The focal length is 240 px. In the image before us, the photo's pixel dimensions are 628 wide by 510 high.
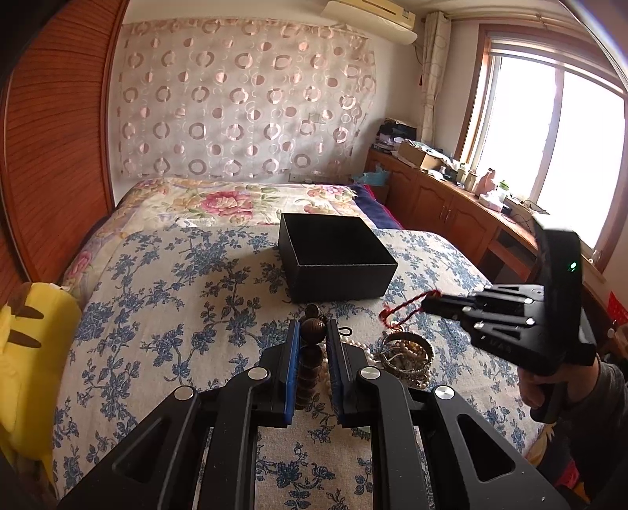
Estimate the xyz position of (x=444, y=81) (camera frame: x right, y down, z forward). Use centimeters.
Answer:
(123.1, -174.4, 149.9)

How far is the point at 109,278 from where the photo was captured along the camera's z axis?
9.74 inches

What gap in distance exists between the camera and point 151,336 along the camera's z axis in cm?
20.5

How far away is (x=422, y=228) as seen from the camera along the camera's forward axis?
166.4 centimetres

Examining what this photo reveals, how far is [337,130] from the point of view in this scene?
194.4 centimetres

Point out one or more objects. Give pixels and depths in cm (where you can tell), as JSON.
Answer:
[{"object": "yellow plush toy", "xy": [31, 353]}, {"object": "brown wooden bead bracelet", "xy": [312, 353]}, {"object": "red cord", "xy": [404, 306]}, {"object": "blue floral spread", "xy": [177, 314], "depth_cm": 23.7}, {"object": "open black box", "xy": [334, 255], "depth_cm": 37.4}]

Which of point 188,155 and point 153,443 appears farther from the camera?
point 188,155

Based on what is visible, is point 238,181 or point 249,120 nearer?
point 249,120

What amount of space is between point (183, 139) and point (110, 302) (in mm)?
1960

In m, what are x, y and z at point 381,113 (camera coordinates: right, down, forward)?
(0.668, -1.501, 1.956)

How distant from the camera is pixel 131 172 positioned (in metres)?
1.565

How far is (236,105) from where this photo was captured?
1581 mm

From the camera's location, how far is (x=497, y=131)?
51.84 inches

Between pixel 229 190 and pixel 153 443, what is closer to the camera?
pixel 153 443

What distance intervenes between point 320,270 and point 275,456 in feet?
0.620

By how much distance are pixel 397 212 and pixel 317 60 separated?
1514 mm

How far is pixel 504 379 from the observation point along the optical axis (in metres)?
0.223

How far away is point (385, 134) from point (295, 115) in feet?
2.861
